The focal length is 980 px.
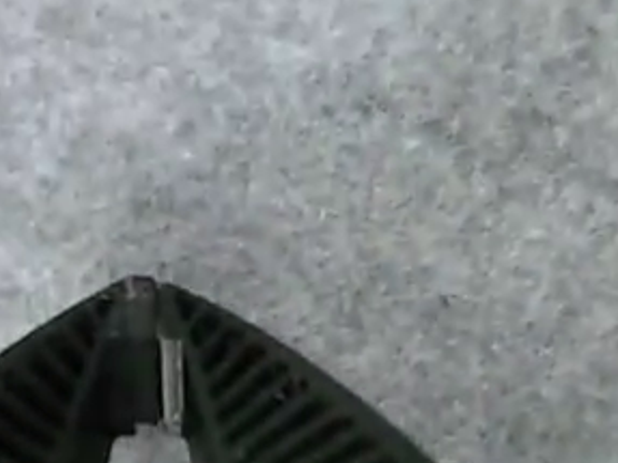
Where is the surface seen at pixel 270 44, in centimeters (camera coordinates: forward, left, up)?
(11.9, 0.5, 2.3)

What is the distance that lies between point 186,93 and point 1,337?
0.038 meters

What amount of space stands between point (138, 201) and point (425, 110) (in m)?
0.038

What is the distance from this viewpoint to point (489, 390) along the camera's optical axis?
0.442 ft

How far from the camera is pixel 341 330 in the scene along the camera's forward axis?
0.423ft

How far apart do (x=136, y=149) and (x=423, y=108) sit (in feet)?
0.119

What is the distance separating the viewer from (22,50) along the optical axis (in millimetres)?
114

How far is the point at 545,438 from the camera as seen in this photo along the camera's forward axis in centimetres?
13.8

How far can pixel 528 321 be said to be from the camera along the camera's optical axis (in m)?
0.134

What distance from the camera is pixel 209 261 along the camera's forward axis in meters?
0.124

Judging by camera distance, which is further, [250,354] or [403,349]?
[403,349]

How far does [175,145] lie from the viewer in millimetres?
120

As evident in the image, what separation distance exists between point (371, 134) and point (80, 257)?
40 mm

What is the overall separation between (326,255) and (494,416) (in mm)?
32

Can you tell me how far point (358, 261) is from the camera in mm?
127

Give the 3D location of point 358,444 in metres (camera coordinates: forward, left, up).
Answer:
(0.099, -0.005, -0.021)

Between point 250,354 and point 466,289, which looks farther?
point 466,289

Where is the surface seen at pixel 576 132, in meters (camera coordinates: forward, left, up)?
(0.129, -0.034, 0.013)

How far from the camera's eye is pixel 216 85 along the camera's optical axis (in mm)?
119

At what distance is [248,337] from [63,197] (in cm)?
2.9
